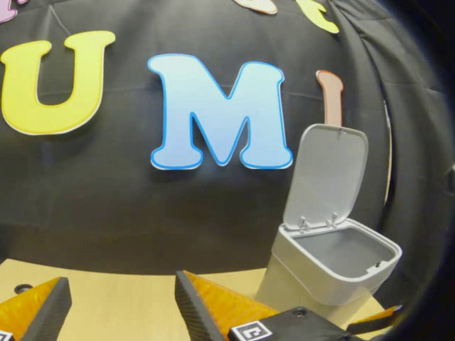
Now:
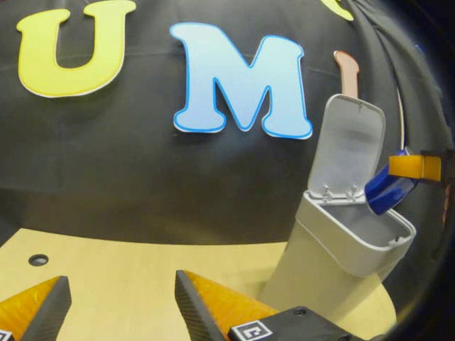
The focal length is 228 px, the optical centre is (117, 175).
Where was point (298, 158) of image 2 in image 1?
[277, 187]
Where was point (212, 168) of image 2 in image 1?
[190, 201]
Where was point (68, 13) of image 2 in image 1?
[49, 45]
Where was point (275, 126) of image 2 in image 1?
[253, 158]
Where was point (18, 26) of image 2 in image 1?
[2, 57]
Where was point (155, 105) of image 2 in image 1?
[135, 139]
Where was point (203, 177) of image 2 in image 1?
[182, 210]
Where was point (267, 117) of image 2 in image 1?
[246, 149]
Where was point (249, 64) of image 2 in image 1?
[228, 95]
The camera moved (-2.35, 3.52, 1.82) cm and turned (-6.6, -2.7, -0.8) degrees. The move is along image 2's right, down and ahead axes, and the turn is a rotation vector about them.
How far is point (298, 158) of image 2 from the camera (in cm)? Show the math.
In image 1: (277, 187)
Lens distortion: too large to triangulate
Depth by eye ~ 47.2 cm
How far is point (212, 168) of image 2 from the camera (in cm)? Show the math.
In image 1: (190, 201)
Lens distortion: too large to triangulate
Depth by eye ~ 53.1 cm
